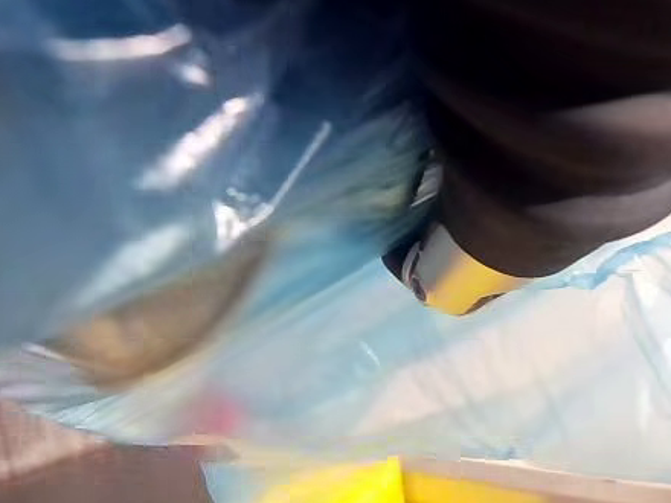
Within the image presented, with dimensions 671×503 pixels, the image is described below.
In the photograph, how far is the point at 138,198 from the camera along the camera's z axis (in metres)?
0.081

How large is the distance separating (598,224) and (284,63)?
0.057m

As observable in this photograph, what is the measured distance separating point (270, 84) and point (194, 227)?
29 mm

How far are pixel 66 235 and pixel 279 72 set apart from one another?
0.044 metres

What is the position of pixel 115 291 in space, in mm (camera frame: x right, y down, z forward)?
(-40, 7, 91)

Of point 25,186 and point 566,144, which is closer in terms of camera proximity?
point 566,144

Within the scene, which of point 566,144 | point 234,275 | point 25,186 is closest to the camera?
point 566,144

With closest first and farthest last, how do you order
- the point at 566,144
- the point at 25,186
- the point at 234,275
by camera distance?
the point at 566,144, the point at 25,186, the point at 234,275

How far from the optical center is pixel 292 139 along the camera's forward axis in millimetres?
82

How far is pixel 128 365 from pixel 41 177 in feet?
0.230

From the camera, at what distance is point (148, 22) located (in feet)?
0.242

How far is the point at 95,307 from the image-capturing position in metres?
0.096

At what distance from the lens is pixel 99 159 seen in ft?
0.256

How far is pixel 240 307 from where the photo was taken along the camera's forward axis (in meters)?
0.122

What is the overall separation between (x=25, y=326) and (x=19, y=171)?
0.031 meters

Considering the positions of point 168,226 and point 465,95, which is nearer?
point 465,95

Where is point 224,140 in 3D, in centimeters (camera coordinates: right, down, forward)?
(-1.9, -1.9, 8.2)

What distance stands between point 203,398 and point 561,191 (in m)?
0.140

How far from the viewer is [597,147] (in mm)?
54

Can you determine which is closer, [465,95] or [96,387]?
[465,95]

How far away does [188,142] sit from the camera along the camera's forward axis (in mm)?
80

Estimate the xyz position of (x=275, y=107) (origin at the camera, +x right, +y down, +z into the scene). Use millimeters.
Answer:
(-10, -25, 80)

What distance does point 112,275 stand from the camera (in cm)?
8.7
